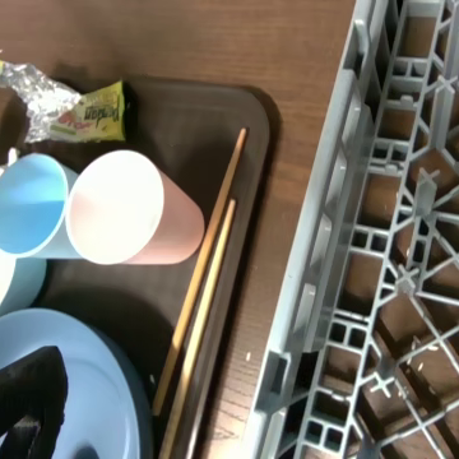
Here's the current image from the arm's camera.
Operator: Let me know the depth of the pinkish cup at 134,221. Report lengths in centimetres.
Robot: 28.1cm
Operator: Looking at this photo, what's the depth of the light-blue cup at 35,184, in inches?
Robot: 12.5in
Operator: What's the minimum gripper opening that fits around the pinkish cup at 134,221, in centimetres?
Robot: 9.1cm
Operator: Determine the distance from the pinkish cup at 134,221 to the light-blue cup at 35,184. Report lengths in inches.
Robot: 4.0in
